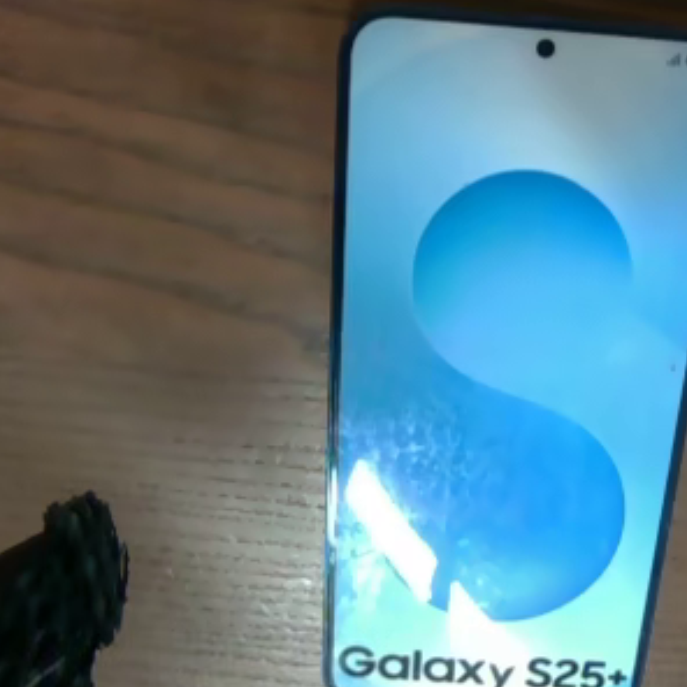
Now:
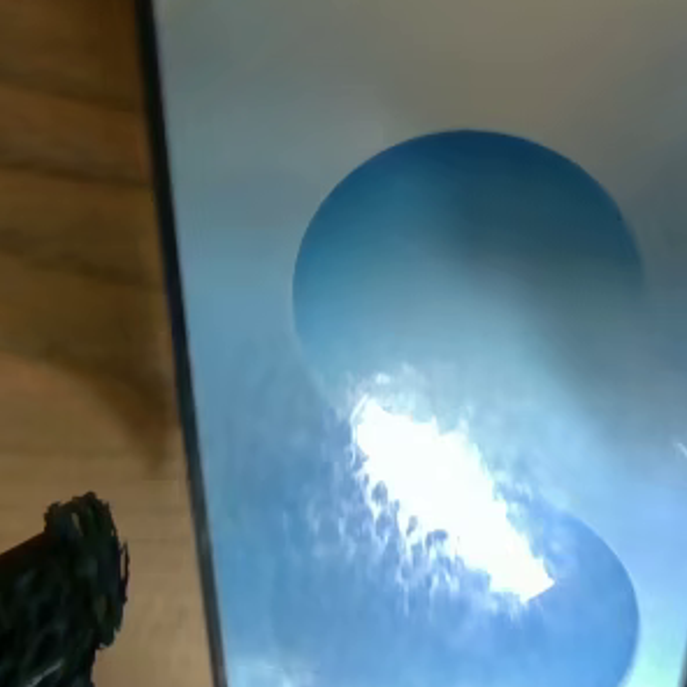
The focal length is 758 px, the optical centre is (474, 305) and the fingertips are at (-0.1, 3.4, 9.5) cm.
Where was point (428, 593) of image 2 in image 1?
[482, 485]
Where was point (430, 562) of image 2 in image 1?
[486, 462]
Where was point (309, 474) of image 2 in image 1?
[410, 393]
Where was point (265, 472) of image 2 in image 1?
[381, 390]
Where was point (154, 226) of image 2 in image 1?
[331, 226]
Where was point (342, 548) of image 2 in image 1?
[427, 447]
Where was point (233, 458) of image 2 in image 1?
[361, 378]
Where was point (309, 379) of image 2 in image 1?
[417, 329]
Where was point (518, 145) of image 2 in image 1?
[558, 179]
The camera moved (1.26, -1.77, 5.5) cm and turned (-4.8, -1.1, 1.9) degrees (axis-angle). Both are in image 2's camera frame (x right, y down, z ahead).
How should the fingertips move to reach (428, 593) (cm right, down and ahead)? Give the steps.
Match in image 1: (482, 485)
Lens distortion: small
Corrected for the turn = (482, 485) rotated by (4.8, 1.1, -1.9) degrees = (501, 419)
Disparity in y = 419 - 593 = -174 px
Pixels from centre = 419 - 305 = 114 px
Depth = (focal length * move down - pixels from centre * move ahead) / disparity = (758 * (-1.77) - 114 * 5.5) / (-174) = (-1341.66 - 627) / (-174) = -1968.66 / (-174) = 11.3 cm
Right of the camera = (x - centre x) * depth / focal length = (428 - 474) * 11.3 / 758 = -0.7 cm
Down from the camera = (y - centre y) * depth / focal length = (593 - 305) * 11.3 / 758 = 4.3 cm
Offset = (right, down, depth) - fingertips = (-0.7, 4.3, 11.3) - (-0.1, 3.4, 9.5) = (-0.6, 0.9, 1.8) cm
If I closed now, would that point be between the fingertips? maybe
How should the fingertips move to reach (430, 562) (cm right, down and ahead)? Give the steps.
Match in image 1: (486, 462)
Lens distortion: small
Corrected for the turn = (486, 462) rotated by (4.8, 1.1, -1.9) degrees = (504, 396)
Disparity in y = 396 - 562 = -166 px
Pixels from centre = 396 - 305 = 91 px
Depth = (focal length * move down - pixels from centre * move ahead) / disparity = (758 * (-1.77) - 91 * 5.5) / (-166) = (-1341.66 - 500.5) / (-166) = -1842.16 / (-166) = 11.1 cm
Right of the camera = (x - centre x) * depth / focal length = (430 - 474) * 11.1 / 758 = -0.6 cm
Down from the camera = (y - centre y) * depth / focal length = (562 - 305) * 11.1 / 758 = 3.8 cm
Offset = (right, down, depth) - fingertips = (-0.6, 3.8, 11.1) - (-0.1, 3.4, 9.5) = (-0.5, 0.4, 1.6) cm
If I closed now, would that point be between the fingertips? maybe
